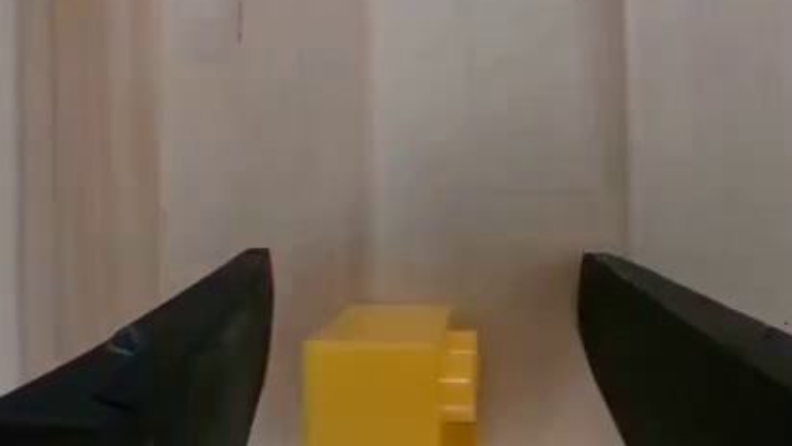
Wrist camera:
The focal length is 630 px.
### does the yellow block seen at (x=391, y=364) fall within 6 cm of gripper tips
yes

